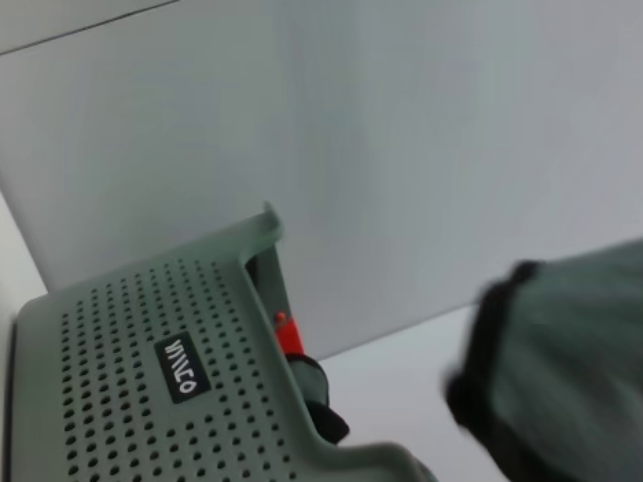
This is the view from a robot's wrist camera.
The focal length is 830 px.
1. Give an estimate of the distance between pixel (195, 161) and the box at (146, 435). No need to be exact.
Close to 0.32 metres.
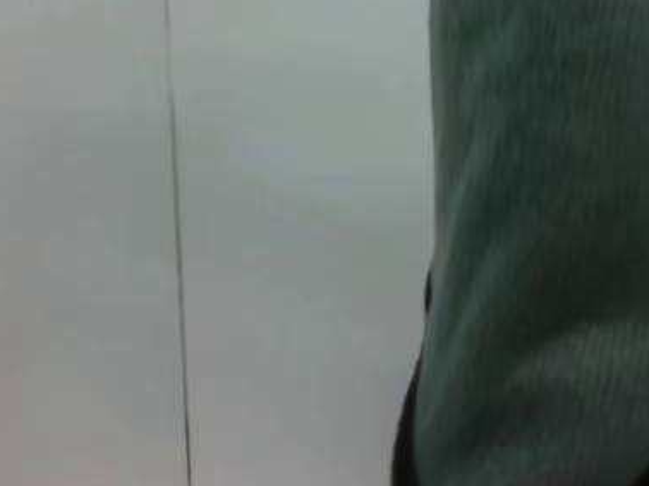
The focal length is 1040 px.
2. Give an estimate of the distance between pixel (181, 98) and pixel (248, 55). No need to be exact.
Close to 0.06 metres.
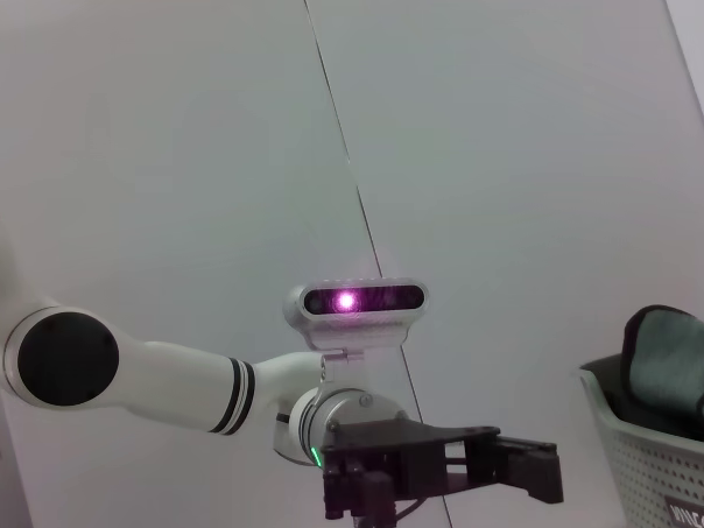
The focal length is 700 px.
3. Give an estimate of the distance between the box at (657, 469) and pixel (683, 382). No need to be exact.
Close to 0.06 metres.
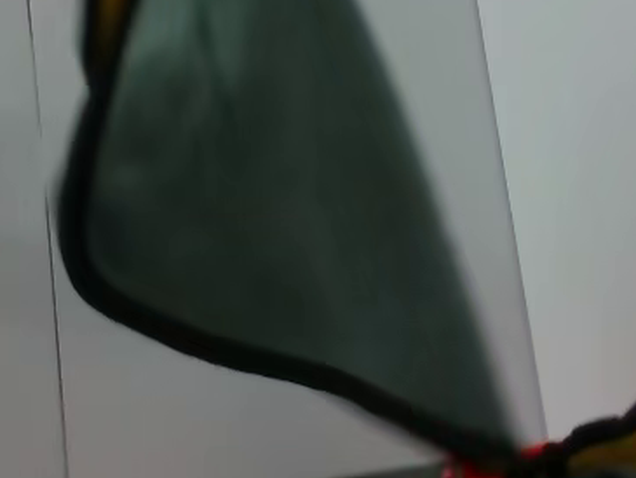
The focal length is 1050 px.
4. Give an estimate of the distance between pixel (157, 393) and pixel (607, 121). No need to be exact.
Close to 0.38 metres.
